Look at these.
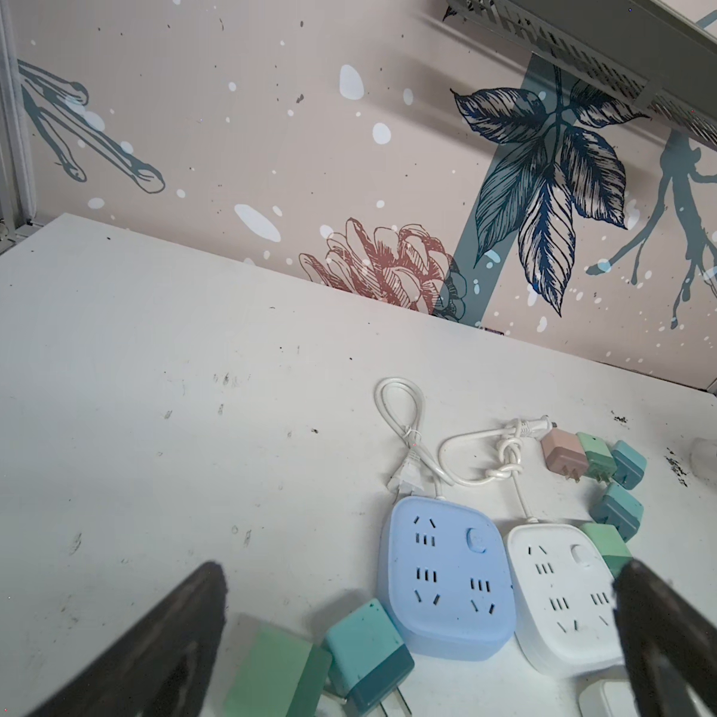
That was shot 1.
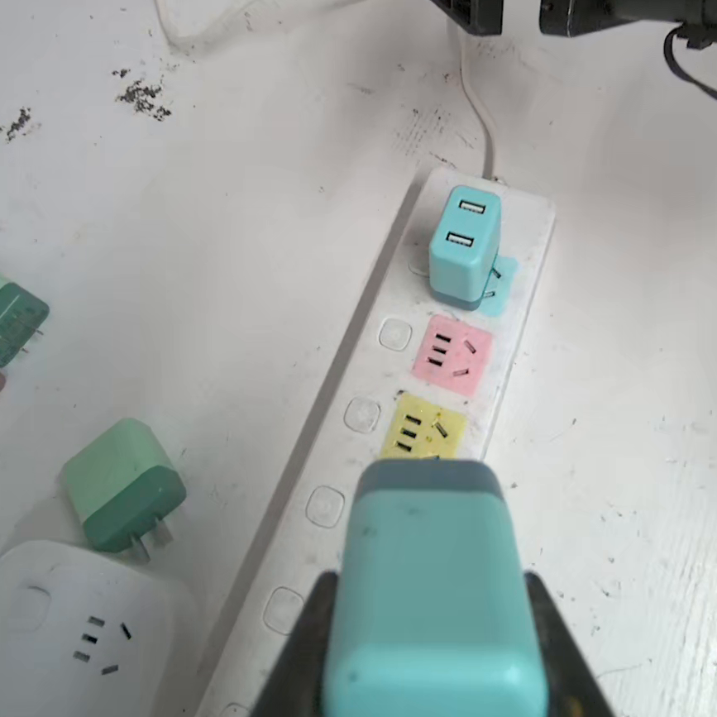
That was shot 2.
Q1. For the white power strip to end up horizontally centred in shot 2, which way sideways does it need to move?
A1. Left

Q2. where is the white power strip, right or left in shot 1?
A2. Right

